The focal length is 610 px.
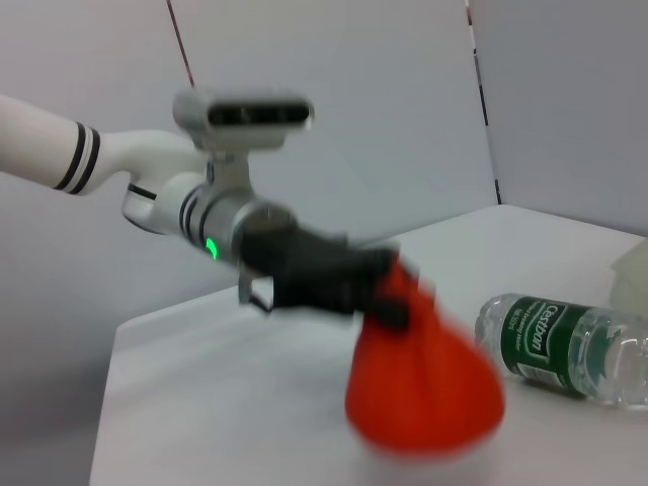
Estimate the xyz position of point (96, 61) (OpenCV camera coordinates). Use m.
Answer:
(-0.286, -0.224, 0.758)

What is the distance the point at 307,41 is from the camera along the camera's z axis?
836mm

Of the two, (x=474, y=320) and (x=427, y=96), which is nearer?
(x=474, y=320)

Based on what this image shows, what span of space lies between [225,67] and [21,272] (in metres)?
0.37

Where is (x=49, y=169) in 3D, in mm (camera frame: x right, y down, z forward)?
(-226, -60, 498)

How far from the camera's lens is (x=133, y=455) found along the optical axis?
0.50 meters

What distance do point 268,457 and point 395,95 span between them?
58.9 centimetres

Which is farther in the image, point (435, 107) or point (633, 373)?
point (435, 107)

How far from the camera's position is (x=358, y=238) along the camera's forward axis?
0.93 meters

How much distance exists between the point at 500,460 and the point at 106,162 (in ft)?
1.26

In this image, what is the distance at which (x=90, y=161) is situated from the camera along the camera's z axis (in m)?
0.51

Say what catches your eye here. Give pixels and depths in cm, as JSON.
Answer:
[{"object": "bottle", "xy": [568, 343], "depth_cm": 41.2}, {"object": "orange", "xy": [425, 391], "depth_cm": 34.6}]

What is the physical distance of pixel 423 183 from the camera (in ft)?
3.06

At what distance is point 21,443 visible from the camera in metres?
0.85

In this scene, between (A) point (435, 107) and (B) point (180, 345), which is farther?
(A) point (435, 107)

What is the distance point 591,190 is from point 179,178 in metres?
0.51

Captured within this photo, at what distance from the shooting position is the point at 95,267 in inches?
32.14

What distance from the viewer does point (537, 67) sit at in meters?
0.78
